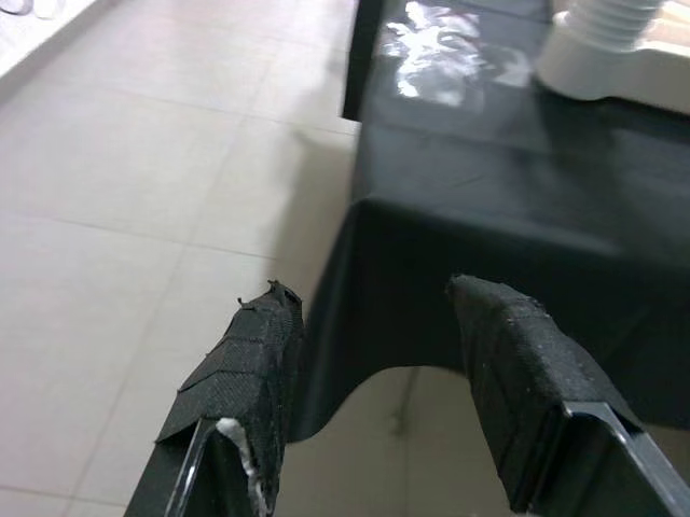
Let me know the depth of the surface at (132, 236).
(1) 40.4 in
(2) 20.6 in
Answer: (1)
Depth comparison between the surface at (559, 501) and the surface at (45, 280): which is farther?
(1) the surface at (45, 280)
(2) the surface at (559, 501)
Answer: (1)
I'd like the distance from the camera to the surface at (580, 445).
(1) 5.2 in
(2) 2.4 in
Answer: (2)
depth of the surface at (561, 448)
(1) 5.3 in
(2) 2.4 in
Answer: (2)
